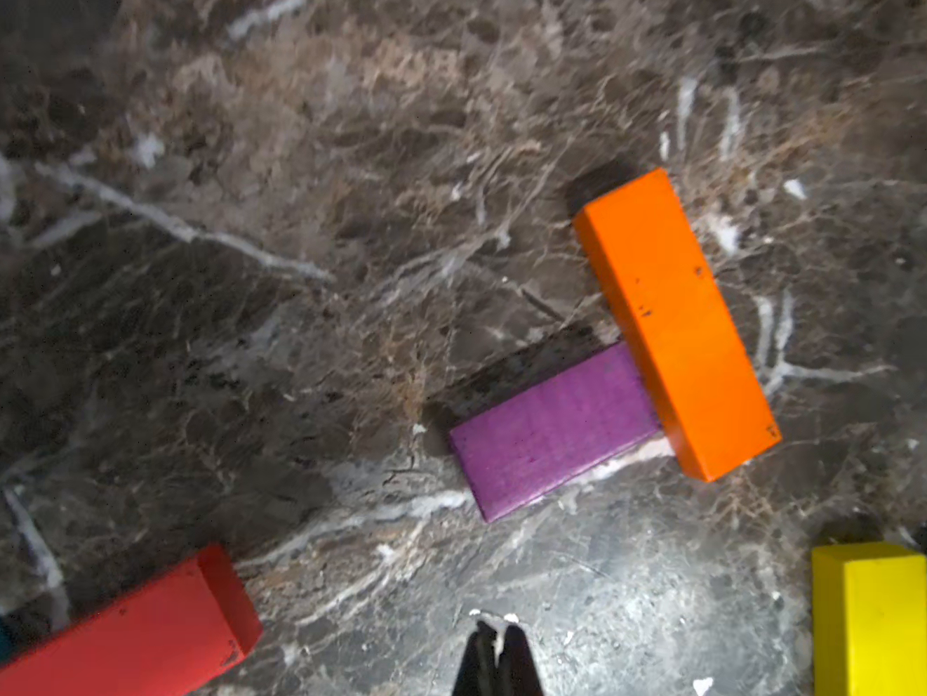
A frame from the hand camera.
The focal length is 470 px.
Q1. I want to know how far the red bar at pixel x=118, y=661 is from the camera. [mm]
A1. Roughly 124 mm

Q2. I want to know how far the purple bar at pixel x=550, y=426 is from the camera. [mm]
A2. Roughly 139 mm

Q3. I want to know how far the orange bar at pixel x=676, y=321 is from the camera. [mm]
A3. Roughly 144 mm

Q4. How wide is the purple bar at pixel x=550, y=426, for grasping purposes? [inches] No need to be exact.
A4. Roughly 1 in

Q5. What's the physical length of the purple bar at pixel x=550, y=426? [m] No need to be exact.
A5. Roughly 0.06 m

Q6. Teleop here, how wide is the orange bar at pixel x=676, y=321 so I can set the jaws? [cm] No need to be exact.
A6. Roughly 3 cm

